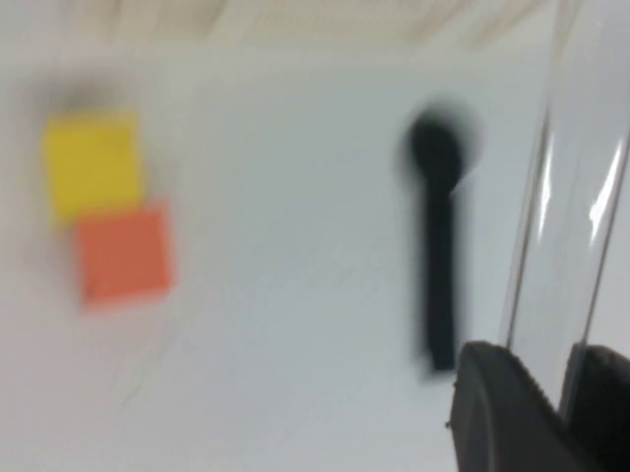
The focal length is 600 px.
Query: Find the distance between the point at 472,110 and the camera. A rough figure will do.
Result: 389 millimeters
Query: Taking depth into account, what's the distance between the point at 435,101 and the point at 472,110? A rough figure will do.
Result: 27 millimeters
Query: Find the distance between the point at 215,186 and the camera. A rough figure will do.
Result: 323 millimeters
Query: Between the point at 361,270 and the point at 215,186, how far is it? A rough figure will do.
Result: 98 millimeters
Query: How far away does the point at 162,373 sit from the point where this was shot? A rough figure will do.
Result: 316 millimeters
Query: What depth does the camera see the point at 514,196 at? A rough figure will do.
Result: 397 millimeters
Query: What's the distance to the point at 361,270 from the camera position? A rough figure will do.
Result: 352 millimeters
